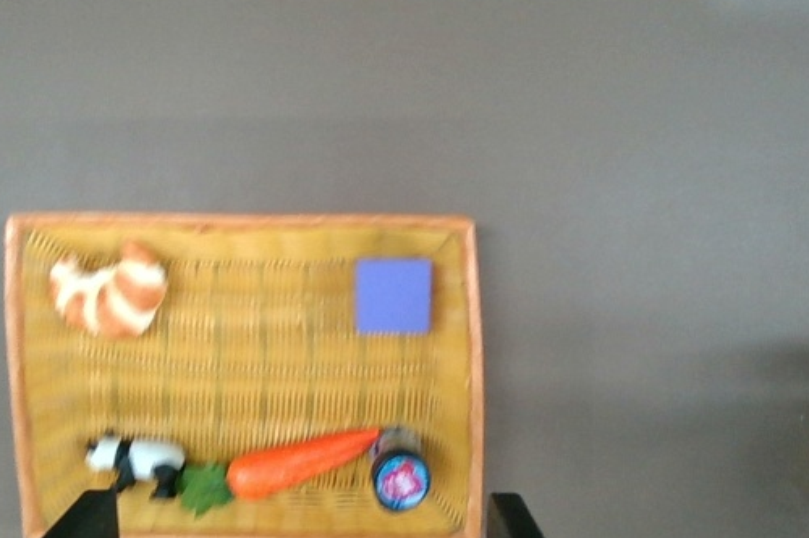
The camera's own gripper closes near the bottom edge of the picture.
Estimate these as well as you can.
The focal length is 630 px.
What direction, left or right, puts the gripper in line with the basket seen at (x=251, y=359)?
Left.
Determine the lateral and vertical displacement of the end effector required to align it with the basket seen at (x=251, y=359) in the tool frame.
Left: 7 cm; down: 4 cm.
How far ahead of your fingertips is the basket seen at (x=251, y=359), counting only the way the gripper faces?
42 cm.
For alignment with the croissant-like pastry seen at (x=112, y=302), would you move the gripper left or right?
Left.
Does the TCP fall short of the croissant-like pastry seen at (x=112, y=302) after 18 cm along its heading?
Yes.
